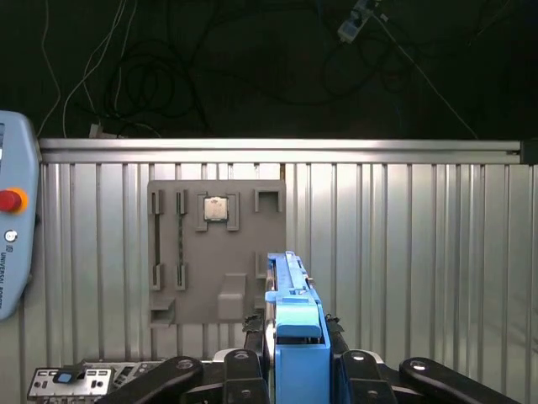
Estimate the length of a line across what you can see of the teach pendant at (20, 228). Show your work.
True size ≈ 25.6 cm
Edge pixels: (20, 114), (20, 296)
Size in the image = 296 − 114 = 182 px
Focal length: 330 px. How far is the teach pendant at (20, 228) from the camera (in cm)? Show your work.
Distance from the camera = focal length × true size ÷ size in the image = 330 × 25.6 ÷ 182 = 46.4 cm
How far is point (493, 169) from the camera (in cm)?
52.2
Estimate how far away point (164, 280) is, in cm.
48.9
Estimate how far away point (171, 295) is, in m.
0.493
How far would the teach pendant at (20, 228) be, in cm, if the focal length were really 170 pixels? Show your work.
Distance from the camera = focal length × true size ÷ size in the image = 170 × 25.6 ÷ 182 = 23.9 cm
